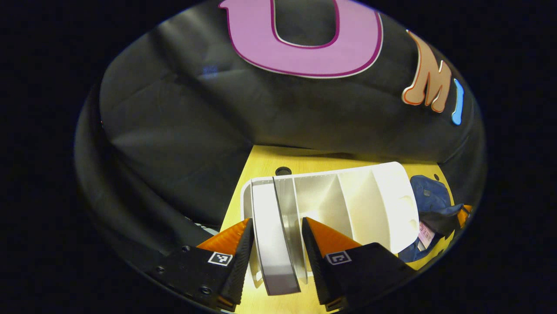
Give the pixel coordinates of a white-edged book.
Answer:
(273, 244)

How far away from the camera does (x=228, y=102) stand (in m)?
0.296

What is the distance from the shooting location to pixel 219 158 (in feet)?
1.389

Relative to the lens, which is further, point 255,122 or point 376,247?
point 255,122

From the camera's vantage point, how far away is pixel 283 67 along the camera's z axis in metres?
0.207

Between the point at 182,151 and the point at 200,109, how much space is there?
0.450 ft

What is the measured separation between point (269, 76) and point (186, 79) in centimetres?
19.0

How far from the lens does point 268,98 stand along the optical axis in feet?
0.944

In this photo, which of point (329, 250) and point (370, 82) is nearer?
point (329, 250)

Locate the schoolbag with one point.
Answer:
(428, 196)

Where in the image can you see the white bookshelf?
(370, 205)

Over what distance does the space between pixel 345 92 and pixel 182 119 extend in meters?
0.377

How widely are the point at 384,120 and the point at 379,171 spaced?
0.165 metres

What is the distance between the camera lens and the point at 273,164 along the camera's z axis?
531mm

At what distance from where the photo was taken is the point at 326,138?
0.383 m

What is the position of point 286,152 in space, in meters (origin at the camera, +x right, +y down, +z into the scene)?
(0.031, -0.029, 0.564)

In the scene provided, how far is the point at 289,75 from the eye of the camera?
0.735 ft

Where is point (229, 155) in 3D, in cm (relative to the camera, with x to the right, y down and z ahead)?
(-16.7, -1.1, 45.4)

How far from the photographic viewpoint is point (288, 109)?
0.309 meters

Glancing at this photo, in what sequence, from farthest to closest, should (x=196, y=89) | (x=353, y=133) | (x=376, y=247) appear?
(x=353, y=133), (x=196, y=89), (x=376, y=247)
